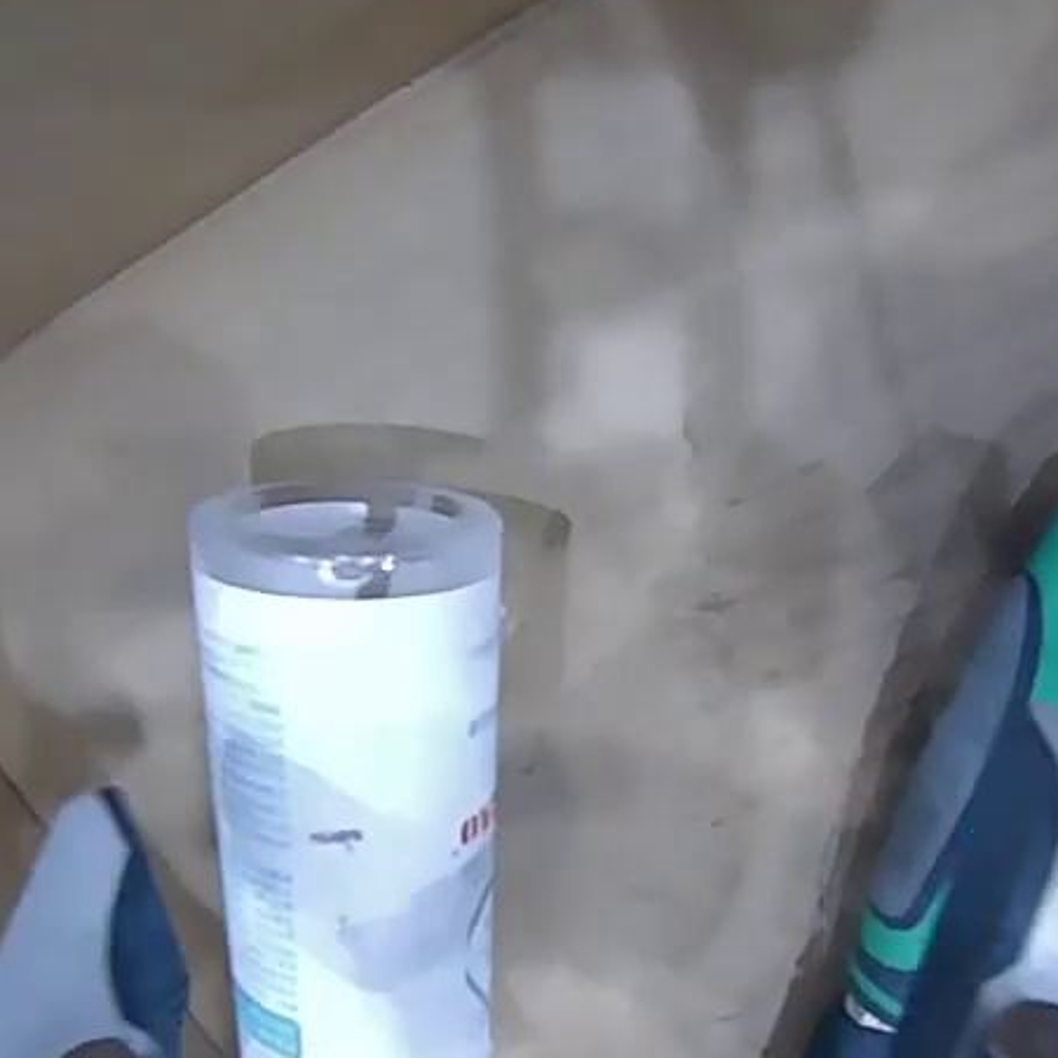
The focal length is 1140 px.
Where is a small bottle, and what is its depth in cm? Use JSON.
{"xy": [348, 613], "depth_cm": 13.5}
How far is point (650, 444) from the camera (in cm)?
16.3
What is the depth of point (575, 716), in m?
0.18
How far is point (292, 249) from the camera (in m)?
0.15
